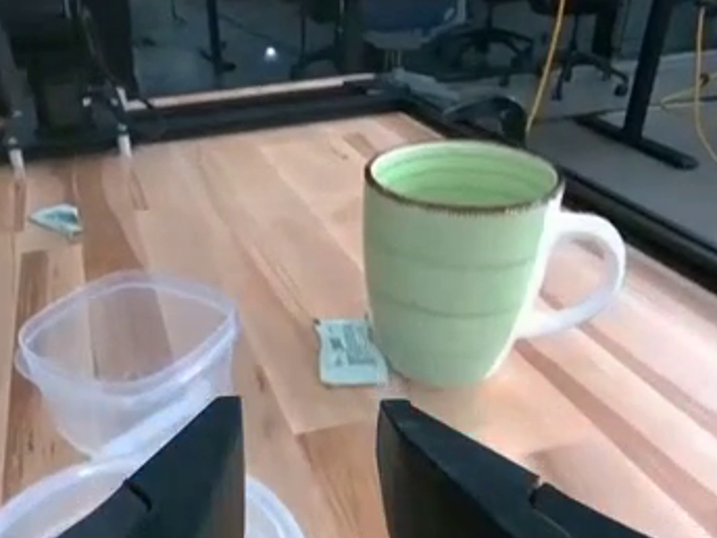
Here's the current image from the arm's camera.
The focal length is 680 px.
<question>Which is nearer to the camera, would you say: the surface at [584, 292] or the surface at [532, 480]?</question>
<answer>the surface at [532, 480]</answer>
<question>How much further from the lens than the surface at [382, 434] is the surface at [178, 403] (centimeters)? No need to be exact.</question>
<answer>The surface at [178, 403] sits 17 cm further back.</answer>
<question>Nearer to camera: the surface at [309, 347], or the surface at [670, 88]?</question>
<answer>The surface at [309, 347], I think.</answer>
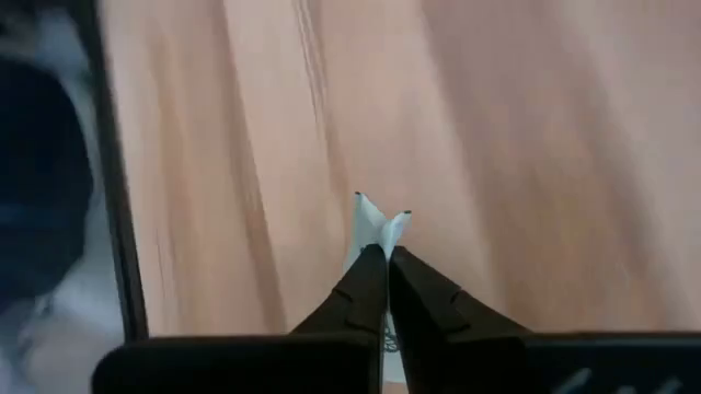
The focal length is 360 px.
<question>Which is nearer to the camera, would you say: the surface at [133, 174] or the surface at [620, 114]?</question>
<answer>the surface at [620, 114]</answer>
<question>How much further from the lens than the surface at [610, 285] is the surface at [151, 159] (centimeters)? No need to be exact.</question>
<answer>The surface at [151, 159] sits 10 cm further back.</answer>
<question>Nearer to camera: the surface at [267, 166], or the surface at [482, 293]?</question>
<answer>The surface at [482, 293], I think.</answer>
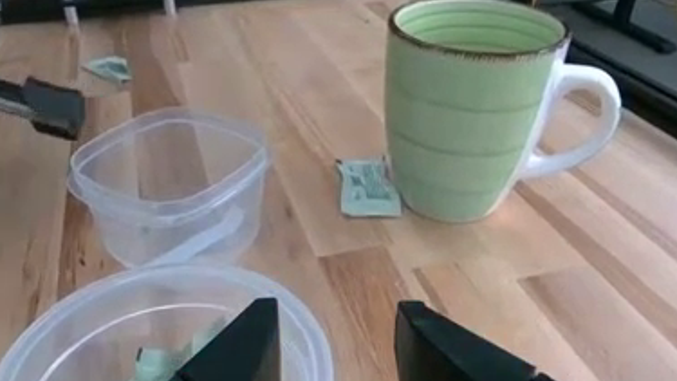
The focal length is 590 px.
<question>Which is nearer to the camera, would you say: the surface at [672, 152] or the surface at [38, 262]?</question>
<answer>the surface at [38, 262]</answer>
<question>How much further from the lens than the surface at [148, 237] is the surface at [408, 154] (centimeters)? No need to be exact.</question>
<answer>The surface at [408, 154] sits 6 cm further back.</answer>
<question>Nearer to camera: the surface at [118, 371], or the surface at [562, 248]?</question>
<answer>The surface at [118, 371], I think.</answer>
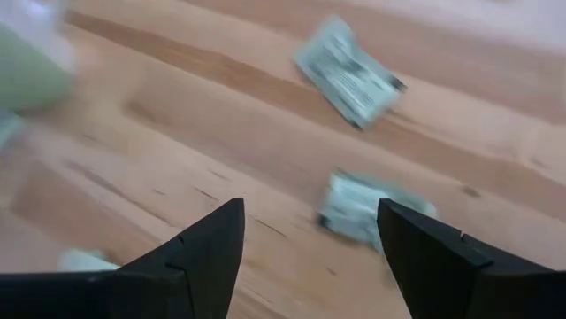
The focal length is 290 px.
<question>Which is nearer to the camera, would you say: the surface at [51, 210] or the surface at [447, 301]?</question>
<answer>the surface at [447, 301]</answer>
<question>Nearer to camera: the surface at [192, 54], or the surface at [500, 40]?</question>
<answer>The surface at [500, 40], I think.</answer>
